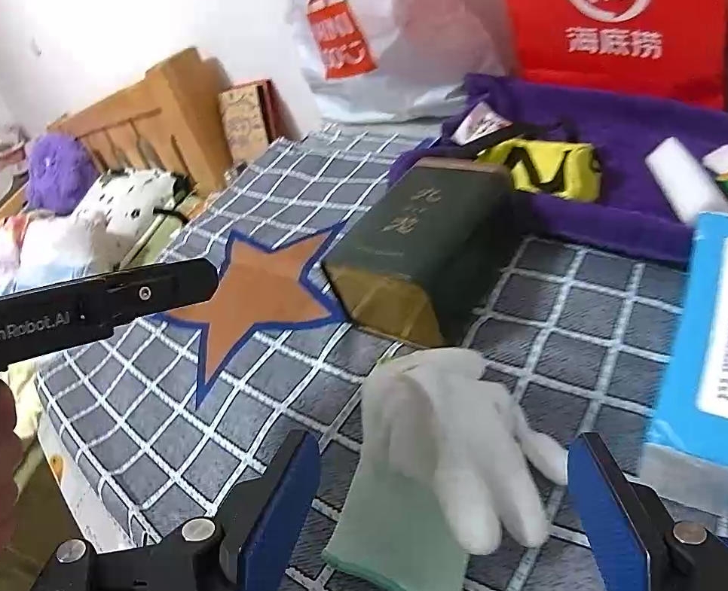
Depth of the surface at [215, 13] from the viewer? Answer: Around 80.1 centimetres.
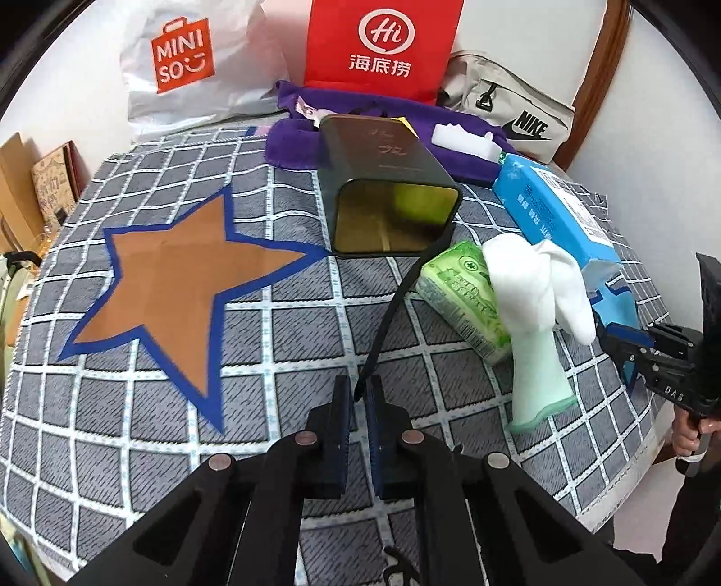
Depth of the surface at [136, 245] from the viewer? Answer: Around 16.0 centimetres.
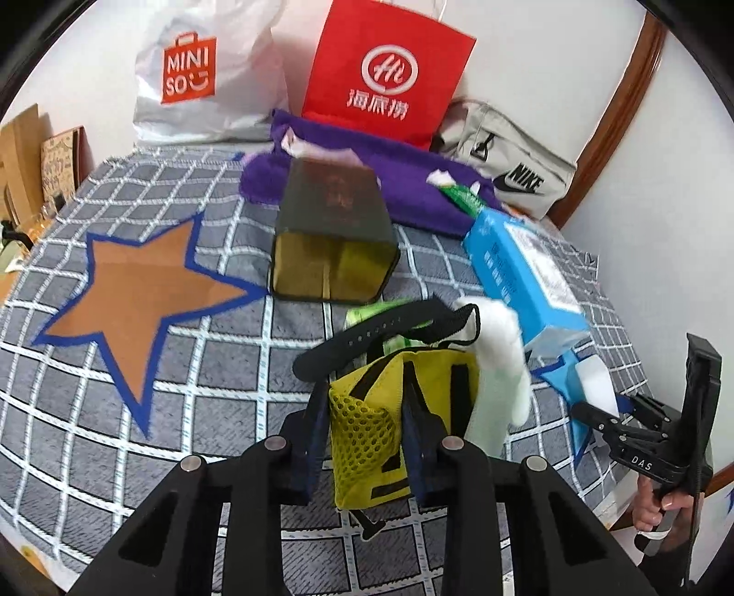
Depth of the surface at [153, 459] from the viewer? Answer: Around 10.8 centimetres.
